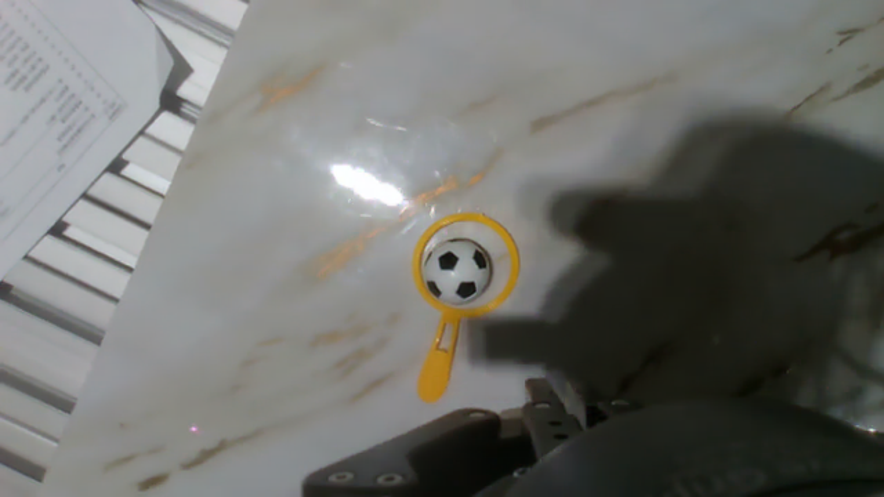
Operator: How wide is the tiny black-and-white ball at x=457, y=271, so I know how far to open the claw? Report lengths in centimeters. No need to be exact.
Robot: approximately 4 cm
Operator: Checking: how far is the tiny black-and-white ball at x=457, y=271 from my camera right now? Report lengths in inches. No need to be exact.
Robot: approximately 13 in
